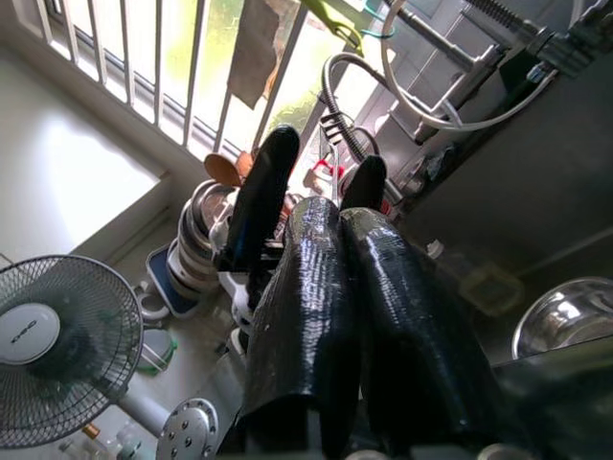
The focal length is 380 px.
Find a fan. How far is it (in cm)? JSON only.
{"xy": [57, 359], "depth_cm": 74.9}
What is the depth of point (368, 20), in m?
0.601
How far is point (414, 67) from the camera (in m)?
0.593
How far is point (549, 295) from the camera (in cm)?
50.0
